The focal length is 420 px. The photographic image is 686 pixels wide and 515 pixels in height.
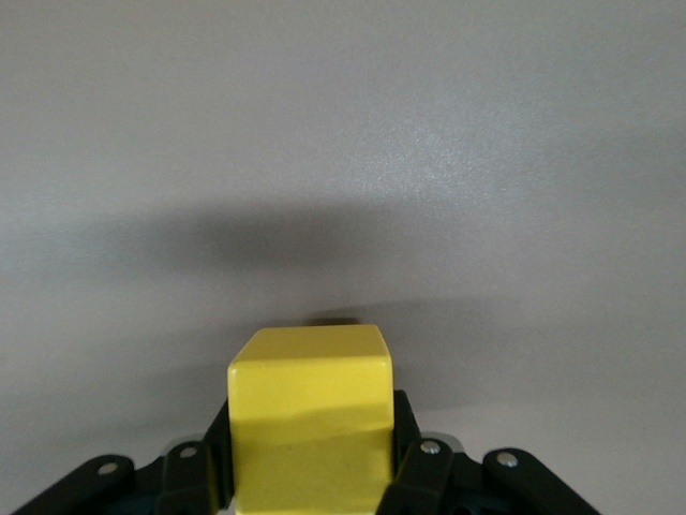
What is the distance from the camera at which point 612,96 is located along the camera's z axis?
169 mm

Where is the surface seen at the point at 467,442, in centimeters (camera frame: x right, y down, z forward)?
(5.7, 8.5, 19.1)

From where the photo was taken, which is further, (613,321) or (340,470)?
(613,321)

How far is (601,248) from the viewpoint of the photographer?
0.177 meters

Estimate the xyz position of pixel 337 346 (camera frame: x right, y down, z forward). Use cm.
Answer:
(-0.3, 2.9, 14.0)

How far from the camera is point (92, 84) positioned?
0.558 ft

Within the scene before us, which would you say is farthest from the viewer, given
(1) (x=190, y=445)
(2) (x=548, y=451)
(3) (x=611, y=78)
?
(2) (x=548, y=451)

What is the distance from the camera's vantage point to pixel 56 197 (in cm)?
17.7

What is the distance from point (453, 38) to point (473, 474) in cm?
15.8

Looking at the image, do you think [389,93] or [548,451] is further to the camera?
[548,451]

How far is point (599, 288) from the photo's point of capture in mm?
180

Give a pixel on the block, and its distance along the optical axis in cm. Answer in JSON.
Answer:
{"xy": [311, 397], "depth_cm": 12.4}

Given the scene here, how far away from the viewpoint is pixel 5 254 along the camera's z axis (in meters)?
0.180

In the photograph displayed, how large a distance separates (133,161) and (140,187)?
1.1cm

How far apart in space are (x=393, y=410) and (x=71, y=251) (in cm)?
15.2

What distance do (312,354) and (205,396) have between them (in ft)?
0.276

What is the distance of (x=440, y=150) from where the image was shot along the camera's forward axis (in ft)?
0.566

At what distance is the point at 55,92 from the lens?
0.560 feet
